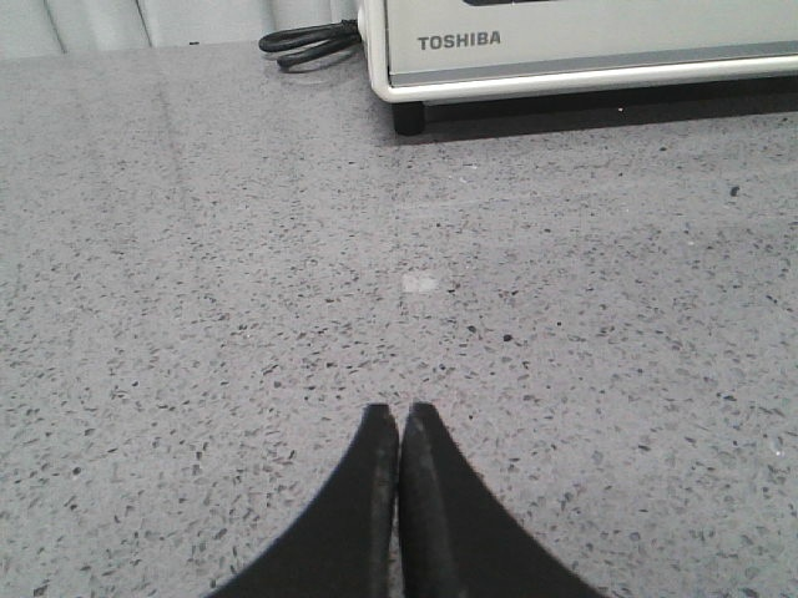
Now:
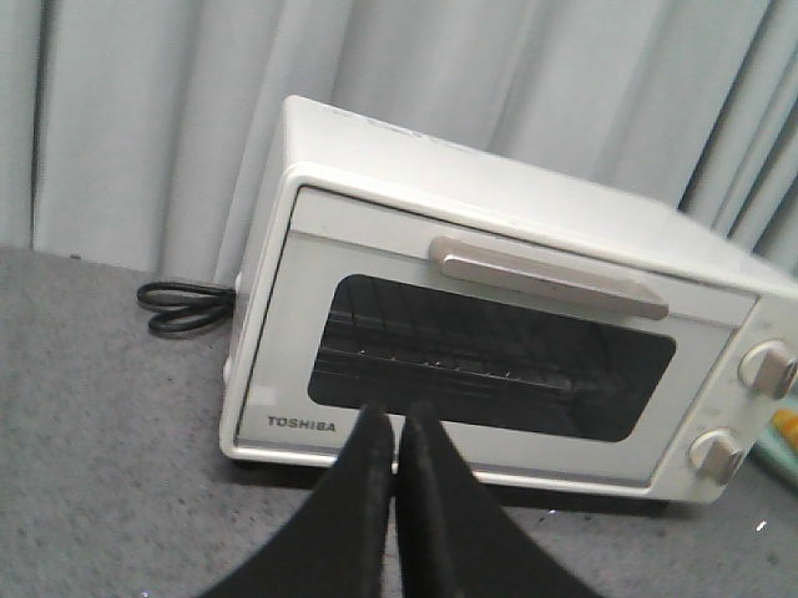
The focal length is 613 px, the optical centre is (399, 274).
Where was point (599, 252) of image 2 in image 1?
out of view
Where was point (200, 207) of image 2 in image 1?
out of view
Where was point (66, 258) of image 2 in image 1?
[186, 46]
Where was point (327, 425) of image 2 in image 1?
[489, 35]
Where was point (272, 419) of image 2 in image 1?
[424, 40]
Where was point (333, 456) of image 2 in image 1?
[506, 71]
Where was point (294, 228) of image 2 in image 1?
out of view
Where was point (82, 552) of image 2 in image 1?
[263, 205]
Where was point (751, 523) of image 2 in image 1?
out of view
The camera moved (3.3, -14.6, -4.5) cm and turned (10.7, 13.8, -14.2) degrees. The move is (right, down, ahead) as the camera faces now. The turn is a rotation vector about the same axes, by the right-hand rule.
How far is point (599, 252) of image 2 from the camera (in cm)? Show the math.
In image 1: out of view, so can't triangulate
Estimated depth ≈ 34.1 cm
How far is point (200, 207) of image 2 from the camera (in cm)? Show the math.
In image 1: out of view, so can't triangulate
Estimated depth ≈ 57.9 cm
